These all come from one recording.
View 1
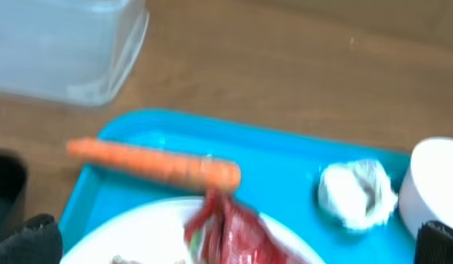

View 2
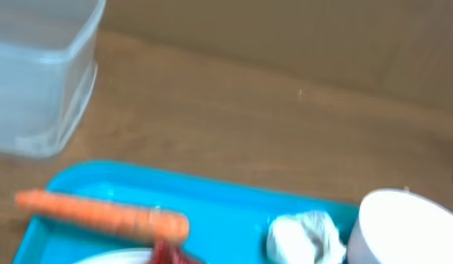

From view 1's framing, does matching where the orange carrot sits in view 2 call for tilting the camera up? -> Yes
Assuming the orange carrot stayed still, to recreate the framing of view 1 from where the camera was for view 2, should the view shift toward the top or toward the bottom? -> Toward the bottom
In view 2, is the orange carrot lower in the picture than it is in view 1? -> Yes
